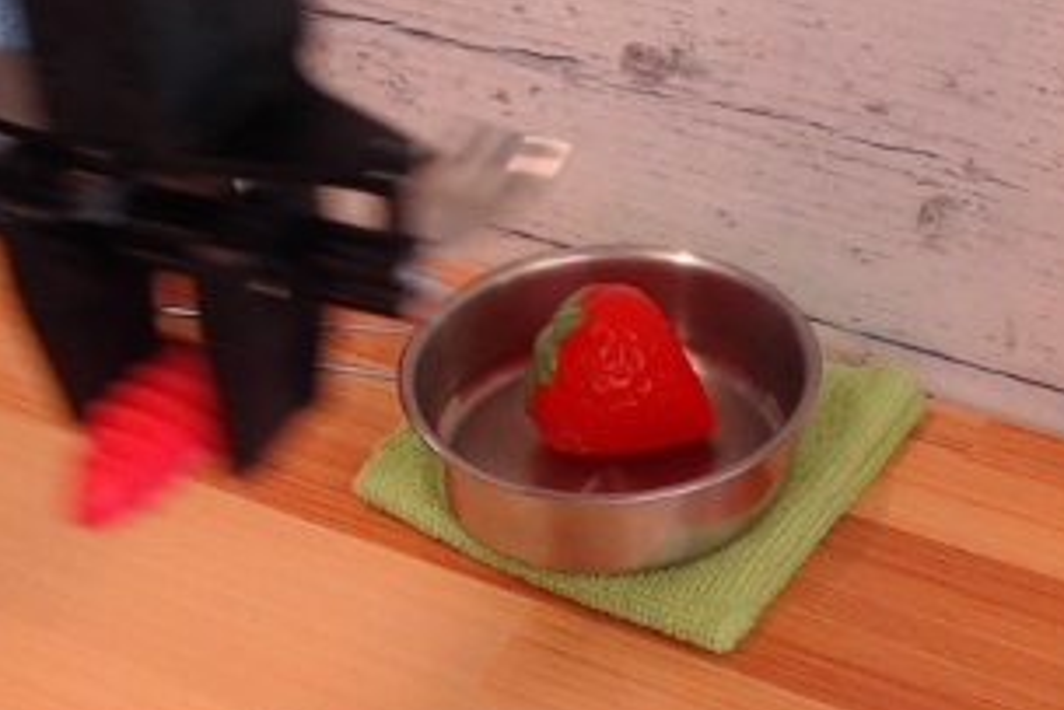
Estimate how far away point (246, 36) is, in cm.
35.5
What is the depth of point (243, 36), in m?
0.354
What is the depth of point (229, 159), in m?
0.344
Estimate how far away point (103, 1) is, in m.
0.331
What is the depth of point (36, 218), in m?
0.367
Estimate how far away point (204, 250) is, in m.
0.358
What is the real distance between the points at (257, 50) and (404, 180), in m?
0.041
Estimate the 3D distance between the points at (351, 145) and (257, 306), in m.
0.032
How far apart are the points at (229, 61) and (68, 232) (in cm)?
4.3
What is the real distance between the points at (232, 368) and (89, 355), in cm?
3.3
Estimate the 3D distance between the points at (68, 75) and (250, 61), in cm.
3.2
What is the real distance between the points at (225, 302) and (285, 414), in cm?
3.7
